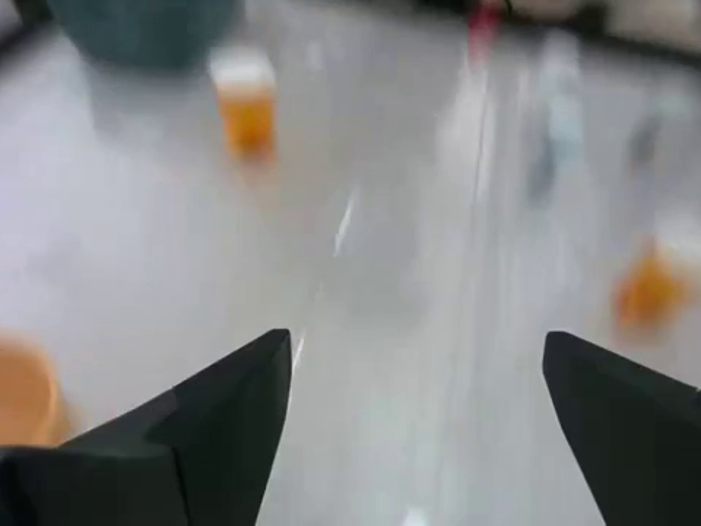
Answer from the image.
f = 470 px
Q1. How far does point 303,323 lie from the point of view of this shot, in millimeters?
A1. The depth is 296 millimeters.

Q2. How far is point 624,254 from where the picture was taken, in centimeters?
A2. I'd say 33.8 centimeters.

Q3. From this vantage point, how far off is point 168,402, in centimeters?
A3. 7.2 centimeters from the camera.

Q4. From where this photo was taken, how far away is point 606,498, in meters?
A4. About 0.081 meters from the camera.

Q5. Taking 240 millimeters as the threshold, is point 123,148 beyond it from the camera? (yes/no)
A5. Yes.

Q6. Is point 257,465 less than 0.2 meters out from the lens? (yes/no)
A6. Yes.

